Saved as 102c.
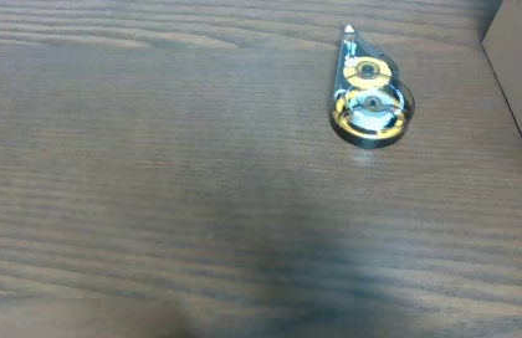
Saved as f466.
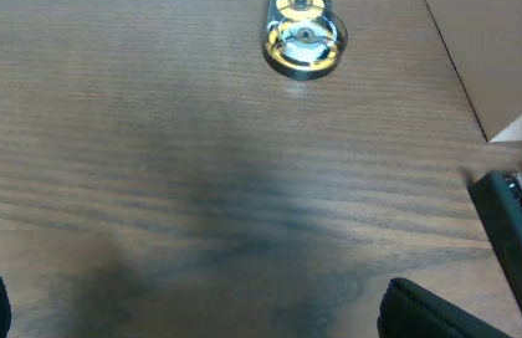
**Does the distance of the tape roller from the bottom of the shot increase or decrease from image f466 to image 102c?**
Decrease.

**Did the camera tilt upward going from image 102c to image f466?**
No.

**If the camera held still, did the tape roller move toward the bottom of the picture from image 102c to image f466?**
No.

